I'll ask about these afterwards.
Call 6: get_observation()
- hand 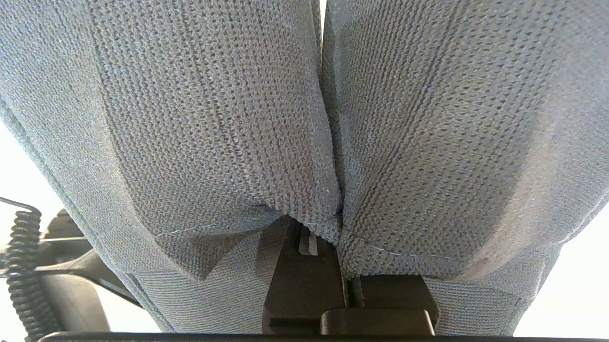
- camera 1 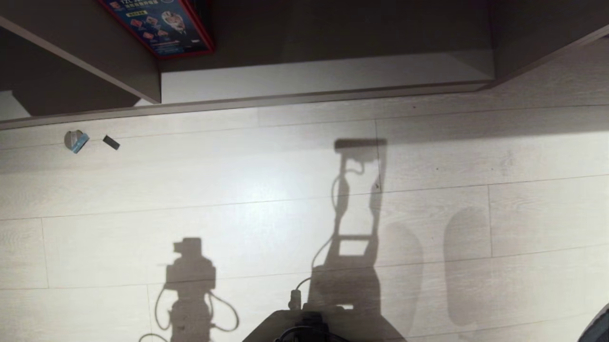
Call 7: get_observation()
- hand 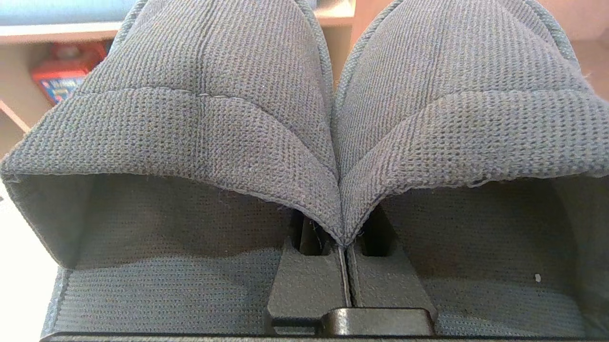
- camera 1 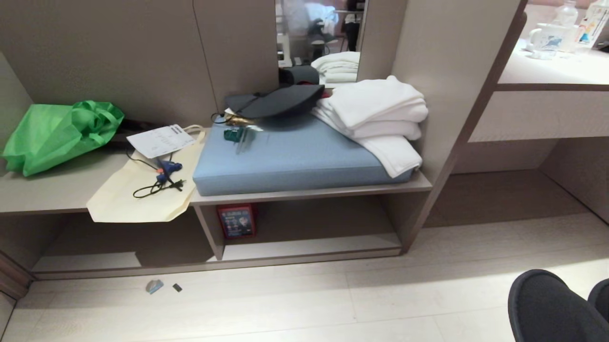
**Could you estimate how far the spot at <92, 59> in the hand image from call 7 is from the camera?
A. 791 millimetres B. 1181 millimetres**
A

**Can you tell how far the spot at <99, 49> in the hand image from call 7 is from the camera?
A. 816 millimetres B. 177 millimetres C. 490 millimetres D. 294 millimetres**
A

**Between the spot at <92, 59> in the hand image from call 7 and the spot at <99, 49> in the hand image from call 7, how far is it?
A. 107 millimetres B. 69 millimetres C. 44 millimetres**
C

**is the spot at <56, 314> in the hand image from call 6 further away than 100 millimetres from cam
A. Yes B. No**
A

